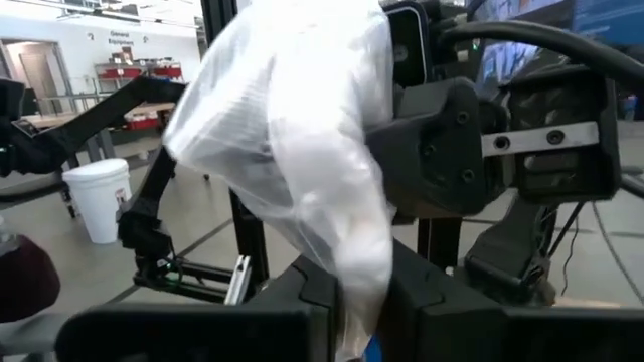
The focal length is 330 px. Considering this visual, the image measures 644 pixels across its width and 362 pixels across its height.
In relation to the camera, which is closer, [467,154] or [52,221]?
[467,154]

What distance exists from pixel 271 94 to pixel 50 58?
6165 mm

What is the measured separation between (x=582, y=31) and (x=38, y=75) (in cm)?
612.3

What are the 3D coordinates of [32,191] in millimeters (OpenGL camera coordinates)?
(-2241, -74, -2505)

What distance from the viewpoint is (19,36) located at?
14.429 feet

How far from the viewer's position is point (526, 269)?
1.180 feet

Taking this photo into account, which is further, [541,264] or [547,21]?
[547,21]

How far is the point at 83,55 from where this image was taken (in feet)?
15.536

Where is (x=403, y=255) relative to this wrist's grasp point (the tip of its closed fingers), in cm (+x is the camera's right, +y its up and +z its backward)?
(1.0, 0.0, 2.8)

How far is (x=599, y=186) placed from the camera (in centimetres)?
13.5

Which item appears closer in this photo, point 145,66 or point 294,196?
point 294,196

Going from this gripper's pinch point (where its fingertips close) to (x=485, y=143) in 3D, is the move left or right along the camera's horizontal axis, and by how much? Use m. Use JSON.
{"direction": "right", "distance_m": 0.065}

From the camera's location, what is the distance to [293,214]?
82mm

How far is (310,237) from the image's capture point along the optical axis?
7.9cm

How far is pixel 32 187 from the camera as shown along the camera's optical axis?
251.1 centimetres

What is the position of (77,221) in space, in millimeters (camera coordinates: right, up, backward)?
(-2140, -349, -2838)

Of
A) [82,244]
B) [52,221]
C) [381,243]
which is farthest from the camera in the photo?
[52,221]

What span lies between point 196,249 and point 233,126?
8.198 ft

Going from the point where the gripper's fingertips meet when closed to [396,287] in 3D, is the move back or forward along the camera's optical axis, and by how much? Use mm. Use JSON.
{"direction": "back", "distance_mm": 38}

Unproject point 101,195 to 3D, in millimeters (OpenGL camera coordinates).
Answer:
(-1615, -99, -2369)

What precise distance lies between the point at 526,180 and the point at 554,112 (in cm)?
3.2

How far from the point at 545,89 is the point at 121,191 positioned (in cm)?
290.7

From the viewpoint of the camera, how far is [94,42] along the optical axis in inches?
187.07

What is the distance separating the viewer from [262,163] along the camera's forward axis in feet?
0.271

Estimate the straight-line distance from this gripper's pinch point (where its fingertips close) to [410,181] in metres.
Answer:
0.033

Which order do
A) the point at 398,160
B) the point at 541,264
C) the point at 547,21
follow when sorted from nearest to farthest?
the point at 398,160 < the point at 541,264 < the point at 547,21

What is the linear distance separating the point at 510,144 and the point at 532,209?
29.1cm
